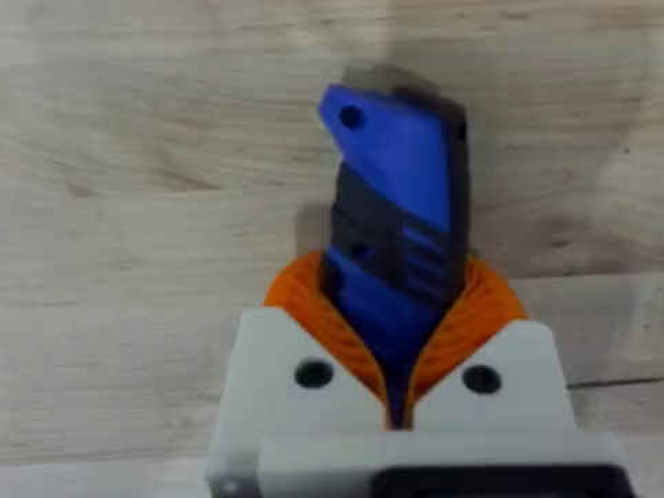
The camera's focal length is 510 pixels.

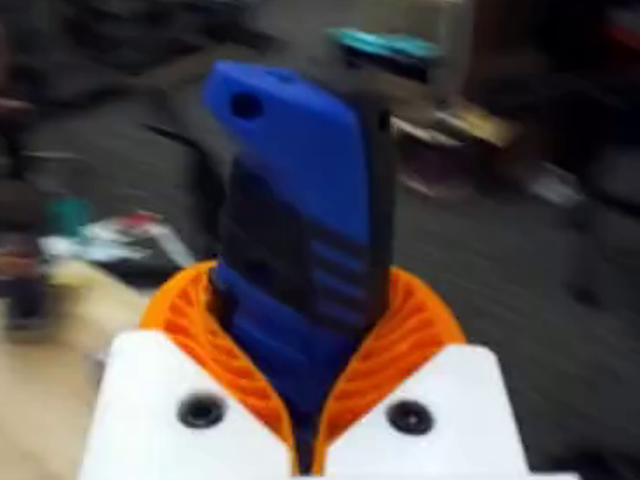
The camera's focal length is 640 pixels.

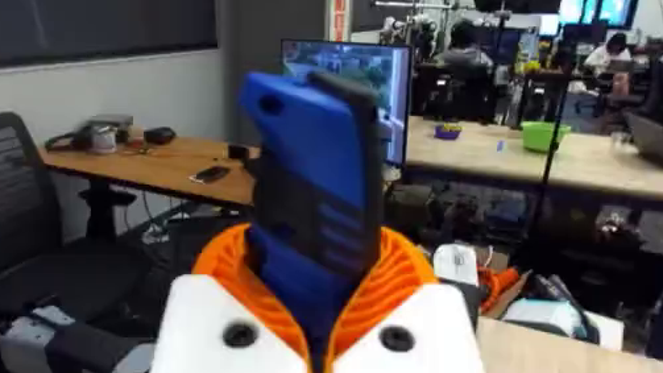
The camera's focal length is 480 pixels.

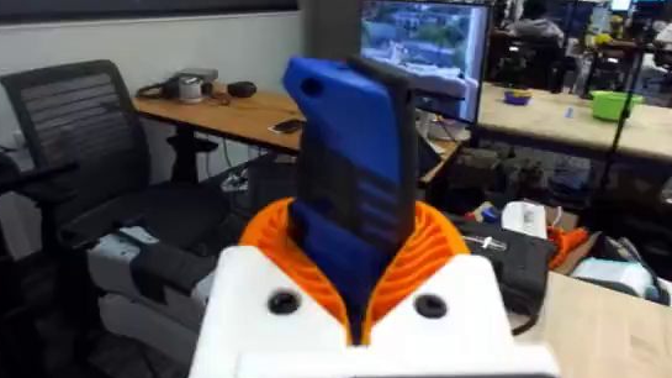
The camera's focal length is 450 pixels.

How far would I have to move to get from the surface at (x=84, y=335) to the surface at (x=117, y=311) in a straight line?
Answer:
approximately 130.9 centimetres
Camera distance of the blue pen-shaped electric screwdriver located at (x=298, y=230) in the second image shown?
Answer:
approximately 16.2 centimetres
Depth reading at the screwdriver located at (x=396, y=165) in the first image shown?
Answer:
approximately 17.1 centimetres
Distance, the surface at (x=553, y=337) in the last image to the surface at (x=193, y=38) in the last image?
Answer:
approximately 215.9 centimetres
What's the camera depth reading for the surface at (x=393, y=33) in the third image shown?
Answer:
approximately 417.9 centimetres
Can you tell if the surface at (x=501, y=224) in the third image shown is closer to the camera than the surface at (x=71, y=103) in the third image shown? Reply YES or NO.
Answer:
NO
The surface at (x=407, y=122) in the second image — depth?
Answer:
approximately 335.1 centimetres
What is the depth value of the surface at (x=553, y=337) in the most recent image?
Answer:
approximately 66.9 centimetres
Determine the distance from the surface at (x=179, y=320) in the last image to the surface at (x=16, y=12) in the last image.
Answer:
approximately 175.1 centimetres
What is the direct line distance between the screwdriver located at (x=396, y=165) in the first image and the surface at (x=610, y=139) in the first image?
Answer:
approximately 8.5 centimetres
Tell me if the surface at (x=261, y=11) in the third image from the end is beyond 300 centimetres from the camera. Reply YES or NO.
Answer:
YES
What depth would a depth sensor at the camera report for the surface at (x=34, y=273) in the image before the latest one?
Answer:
approximately 156.1 centimetres
